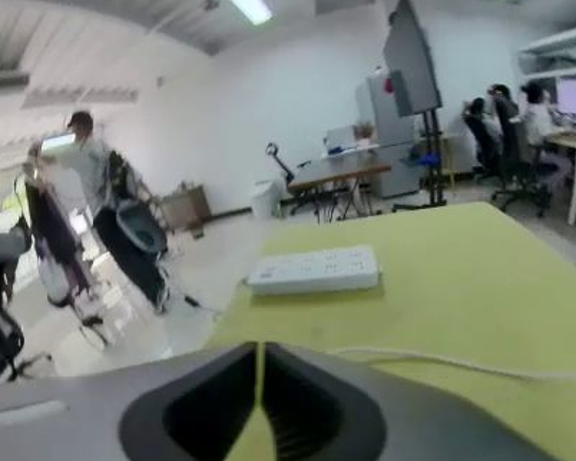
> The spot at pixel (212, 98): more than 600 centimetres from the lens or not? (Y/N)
N
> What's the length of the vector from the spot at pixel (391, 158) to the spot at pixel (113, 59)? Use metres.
About 3.867 metres
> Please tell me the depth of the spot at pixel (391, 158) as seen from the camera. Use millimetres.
About 2492 millimetres
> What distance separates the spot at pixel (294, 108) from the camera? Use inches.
About 117.4 inches
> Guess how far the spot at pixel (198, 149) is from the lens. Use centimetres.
About 352.2 centimetres
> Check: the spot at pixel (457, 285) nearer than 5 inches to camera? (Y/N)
N
